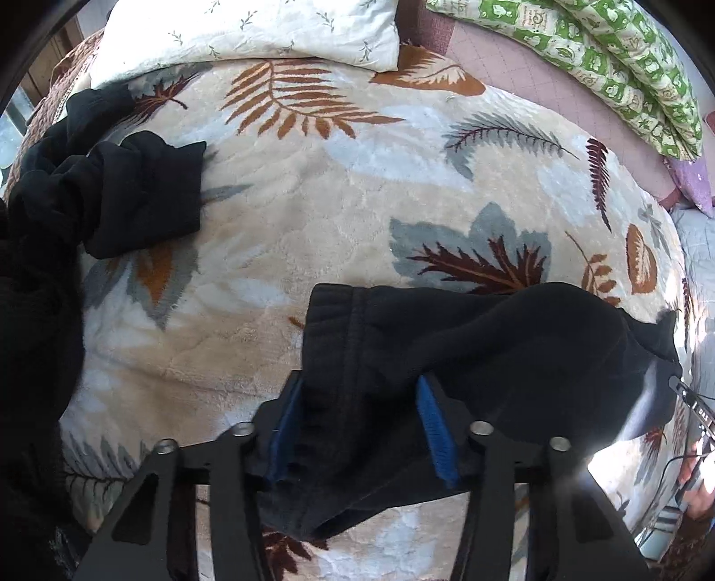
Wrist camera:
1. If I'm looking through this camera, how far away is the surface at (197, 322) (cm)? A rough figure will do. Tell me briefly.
From the lens, the surface at (197, 322) is about 13 cm away.
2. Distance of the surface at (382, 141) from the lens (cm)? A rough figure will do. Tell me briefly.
Looking through the camera, the surface at (382, 141) is about 19 cm away.
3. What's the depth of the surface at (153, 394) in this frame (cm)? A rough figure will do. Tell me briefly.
The surface at (153, 394) has a depth from the camera of 12 cm.
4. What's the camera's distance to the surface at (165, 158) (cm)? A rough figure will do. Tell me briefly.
The surface at (165, 158) sits 14 cm from the camera.
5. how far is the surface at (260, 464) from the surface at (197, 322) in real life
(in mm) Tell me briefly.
The surface at (260, 464) lies at a distance from the surface at (197, 322) of about 104 mm.
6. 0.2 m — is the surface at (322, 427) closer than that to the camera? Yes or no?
Yes
